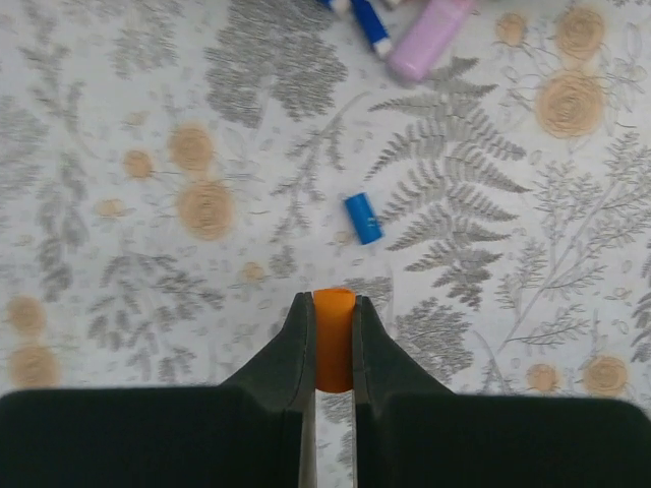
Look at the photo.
Looking at this photo, what's the depth of the surface at (77, 212), in inches? Format: JSON
Answer: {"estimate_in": 12.2}
How far away does the pink barrel at (428, 36) sit from the point where this was shot, in inches? Format: JSON
Answer: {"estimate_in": 9.7}
Would you say the orange pen cap at (334, 341) is behind the loose blue cap at (364, 218), depth-wise, from the camera's view? Format: JSON
Answer: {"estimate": false}
What is the Euclidean distance between the loose blue cap at (364, 218) and the pink barrel at (428, 36), in inches? Format: JSON
Answer: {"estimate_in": 4.3}
nearer the camera? the surface at (51, 339) or the surface at (386, 160)
Format: JSON
Answer: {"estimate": "surface at (386, 160)"}
Camera distance of the surface at (584, 263), in inches? Format: JSON
Answer: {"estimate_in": 10.5}
How distant is the surface at (77, 212) from the orange pen cap at (334, 341), in inches? Format: JSON
Answer: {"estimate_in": 10.3}
